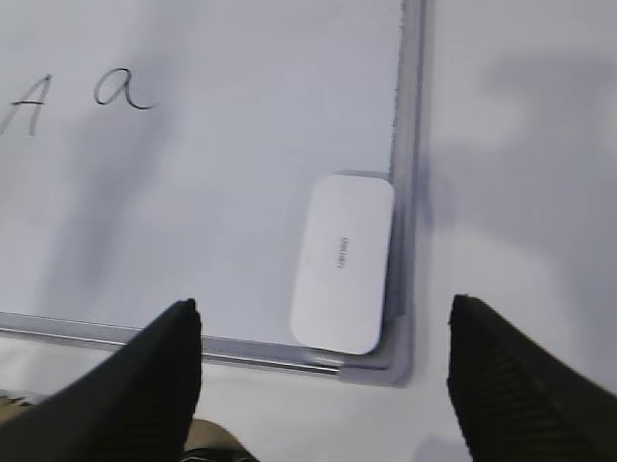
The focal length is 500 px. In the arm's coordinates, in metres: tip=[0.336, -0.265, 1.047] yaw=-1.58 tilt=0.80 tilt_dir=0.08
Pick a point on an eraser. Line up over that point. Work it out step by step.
Eraser: pixel (343, 261)
Spot straight below the gripper: (350, 384)
Gap right in the image ≈ -0.001 m
Gap up in the image ≈ 0.077 m
Image right, in the arm's axes = (cos(yaw), sin(yaw)) = (cos(-1.58), sin(-1.58)) = (-0.009, -1.000)
Image up, in the arm's axes = (-sin(yaw), cos(yaw)) = (1.000, -0.009)
Move = gap right * image right + gap up * image up = -0.001 * (-0.009, -1.000) + 0.077 * (1.000, -0.009) = (0.077, 0.000) m
New position = tip + move = (0.336, -0.265) + (0.077, 0.000) = (0.413, -0.265) m
Length of the move = sqrt(0.077^2 + 0.000^2) = 0.077 m
Lined up before the move (within 0.02 m)? 0.077 >= 0.02, so no
